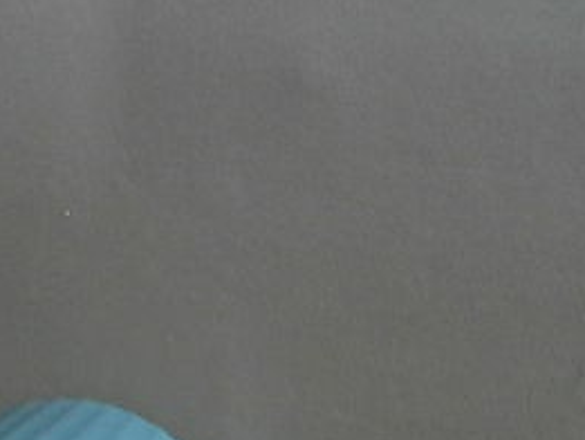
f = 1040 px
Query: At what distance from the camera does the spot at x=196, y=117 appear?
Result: Looks like 8.9 inches.
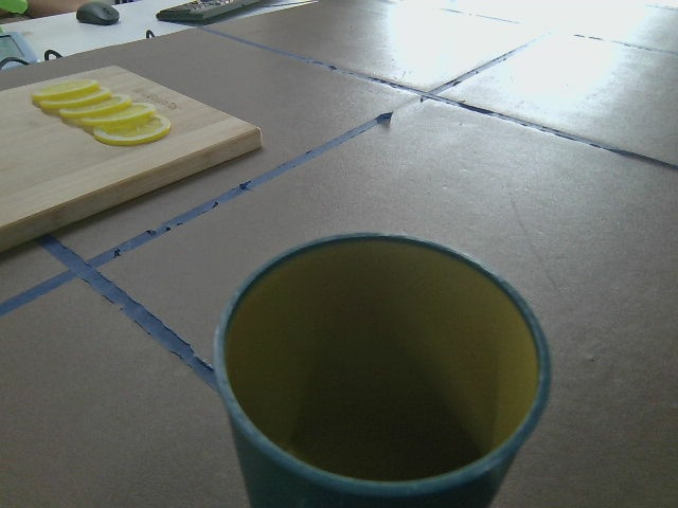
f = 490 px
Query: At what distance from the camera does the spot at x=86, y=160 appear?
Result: Looks like 14.2 inches.
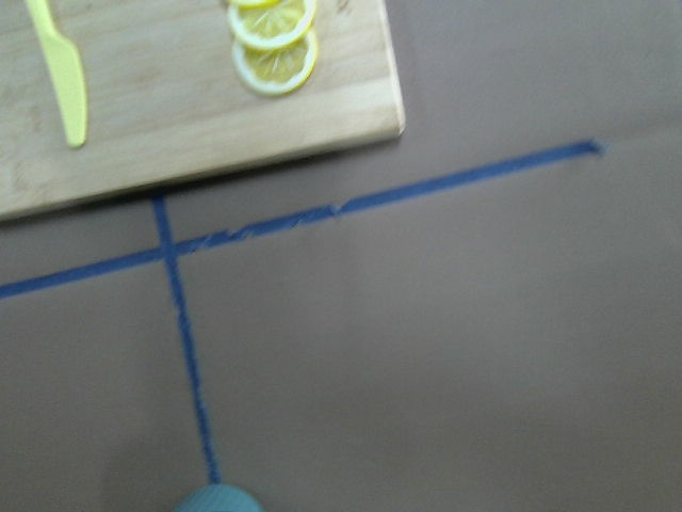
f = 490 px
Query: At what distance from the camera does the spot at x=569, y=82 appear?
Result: Looks like 13.6 inches.
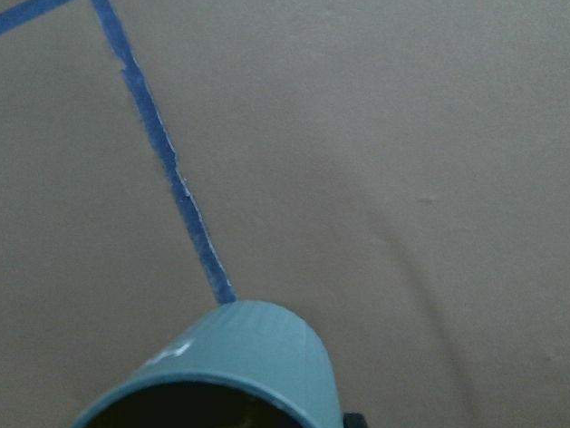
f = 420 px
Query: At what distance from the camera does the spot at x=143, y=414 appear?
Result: Looks like 7.2 inches.
